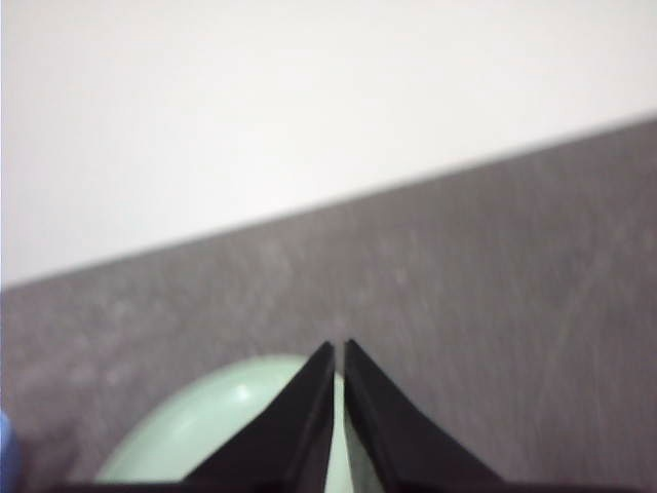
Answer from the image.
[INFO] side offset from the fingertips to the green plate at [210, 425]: left 10.2 cm
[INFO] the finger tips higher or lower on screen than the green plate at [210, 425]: higher
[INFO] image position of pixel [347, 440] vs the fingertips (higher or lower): lower
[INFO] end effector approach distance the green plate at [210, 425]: 19.3 cm
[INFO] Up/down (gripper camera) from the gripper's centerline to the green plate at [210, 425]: down
